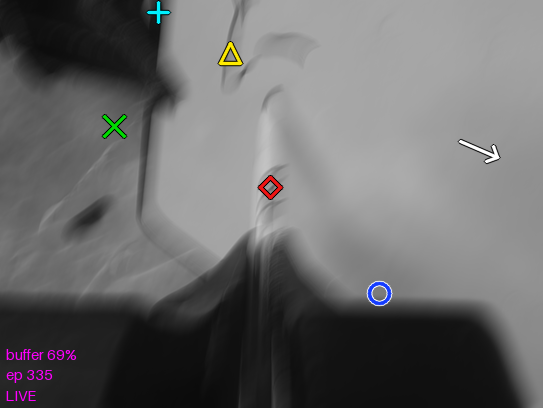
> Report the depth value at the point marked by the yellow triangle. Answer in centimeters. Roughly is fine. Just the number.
16
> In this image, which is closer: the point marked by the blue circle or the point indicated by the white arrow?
point indicated by the white arrow
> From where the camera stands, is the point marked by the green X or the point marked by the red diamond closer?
point marked by the red diamond
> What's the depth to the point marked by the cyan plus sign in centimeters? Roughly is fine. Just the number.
16
